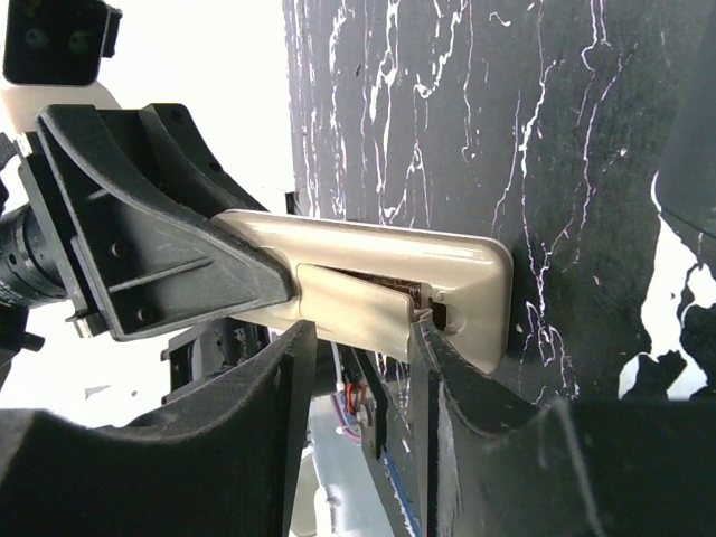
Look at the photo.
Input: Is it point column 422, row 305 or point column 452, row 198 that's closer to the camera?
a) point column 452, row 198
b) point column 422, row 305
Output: b
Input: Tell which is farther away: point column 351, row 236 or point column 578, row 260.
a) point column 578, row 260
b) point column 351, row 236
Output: b
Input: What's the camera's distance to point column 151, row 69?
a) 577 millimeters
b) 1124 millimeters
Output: a
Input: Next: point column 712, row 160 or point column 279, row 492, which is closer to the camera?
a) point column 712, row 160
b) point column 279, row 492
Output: a
